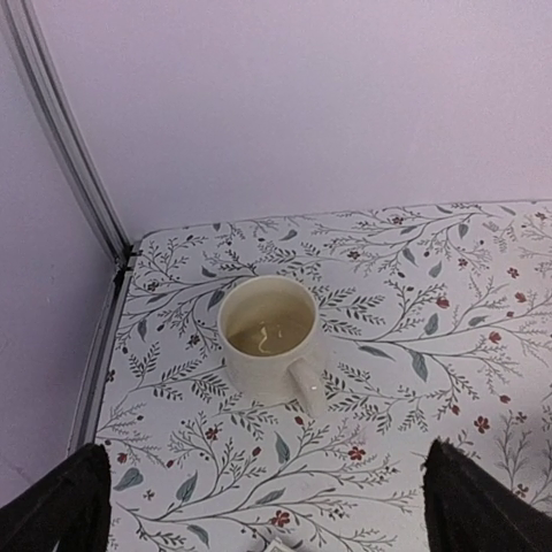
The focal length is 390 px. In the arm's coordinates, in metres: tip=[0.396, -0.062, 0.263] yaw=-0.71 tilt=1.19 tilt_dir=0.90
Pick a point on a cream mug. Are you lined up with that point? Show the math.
Cream mug: pixel (269, 339)
Spot straight below the gripper: (298, 534)
Gap right in the picture ≈ -0.022 m
Gap up in the picture ≈ 0.196 m
Picture right, in the arm's axes = (cos(yaw), sin(yaw)) = (cos(-0.71), sin(-0.71)) = (0.758, -0.652)
Picture up, in the arm's axes = (-sin(yaw), cos(yaw)) = (0.652, 0.758)
Move = gap right × picture right + gap up × picture up = -0.022 × (0.758, -0.652) + 0.196 × (0.652, 0.758) = (0.111, 0.163) m
Goal = tip + move = (0.396, -0.062) + (0.111, 0.163) = (0.507, 0.101) m
Length of the move = √(0.111² + 0.163²) = 0.197 m
Lined up (within 0.02 m)? 0.197 ≥ 0.02, so no
